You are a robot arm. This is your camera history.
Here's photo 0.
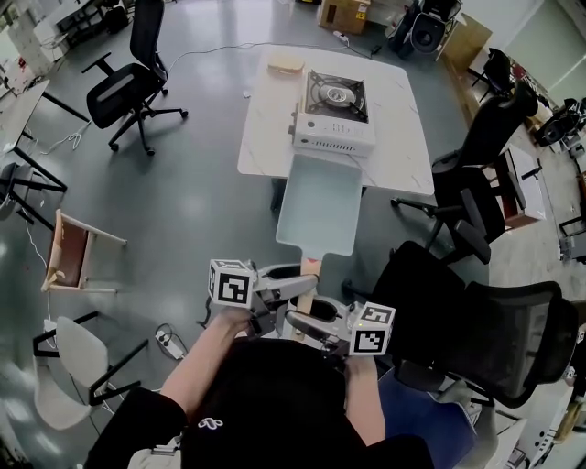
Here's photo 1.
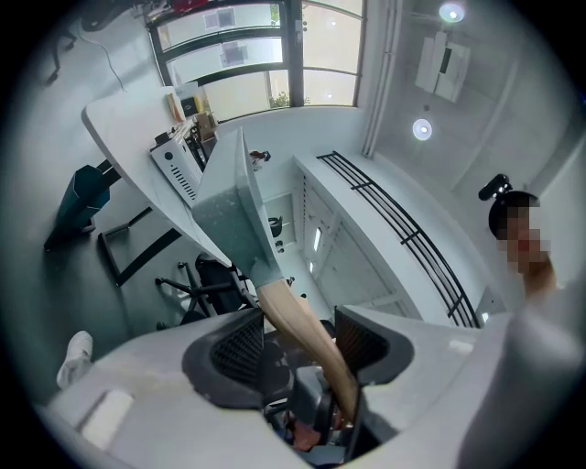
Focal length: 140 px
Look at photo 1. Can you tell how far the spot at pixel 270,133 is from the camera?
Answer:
2.57 m
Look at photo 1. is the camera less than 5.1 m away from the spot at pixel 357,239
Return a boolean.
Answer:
true
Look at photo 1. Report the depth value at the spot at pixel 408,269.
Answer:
1.62 m
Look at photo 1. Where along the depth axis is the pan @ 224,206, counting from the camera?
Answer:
0.12 m
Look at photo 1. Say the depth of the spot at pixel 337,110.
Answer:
2.56 m
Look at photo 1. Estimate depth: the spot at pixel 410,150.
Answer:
2.58 m
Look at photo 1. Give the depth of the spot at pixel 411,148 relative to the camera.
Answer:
2.52 m
